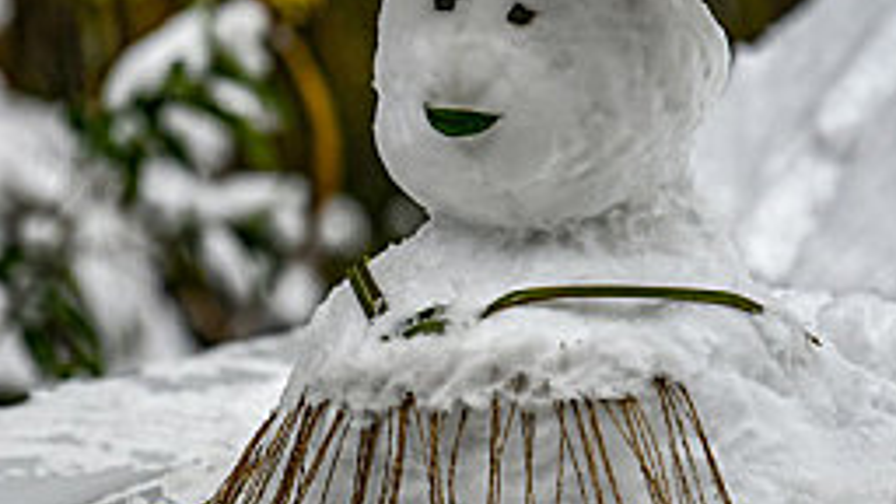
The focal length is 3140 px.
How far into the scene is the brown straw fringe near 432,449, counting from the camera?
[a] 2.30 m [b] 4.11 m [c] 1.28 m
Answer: c
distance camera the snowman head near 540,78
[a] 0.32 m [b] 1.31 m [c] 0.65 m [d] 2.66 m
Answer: b
